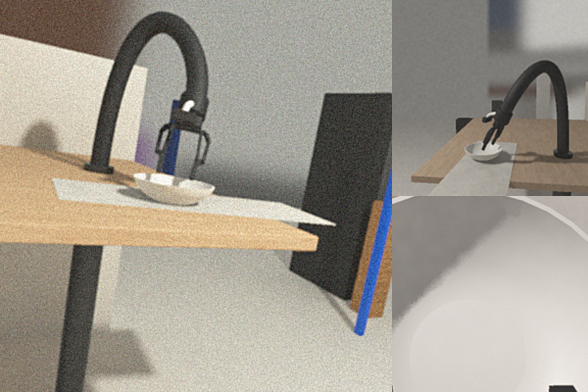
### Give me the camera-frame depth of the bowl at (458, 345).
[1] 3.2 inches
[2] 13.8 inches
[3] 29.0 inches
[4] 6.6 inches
4

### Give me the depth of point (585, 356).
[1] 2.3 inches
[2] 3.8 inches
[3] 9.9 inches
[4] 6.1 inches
4

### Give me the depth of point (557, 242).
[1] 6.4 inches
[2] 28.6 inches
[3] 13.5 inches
1

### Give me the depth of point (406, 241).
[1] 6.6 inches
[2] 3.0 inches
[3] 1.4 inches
1

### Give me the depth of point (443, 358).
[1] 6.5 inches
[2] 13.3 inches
1

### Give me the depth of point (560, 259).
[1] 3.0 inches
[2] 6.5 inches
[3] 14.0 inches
2

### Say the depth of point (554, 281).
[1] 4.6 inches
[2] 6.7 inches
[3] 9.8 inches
2

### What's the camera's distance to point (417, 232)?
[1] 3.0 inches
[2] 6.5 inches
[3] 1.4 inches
2

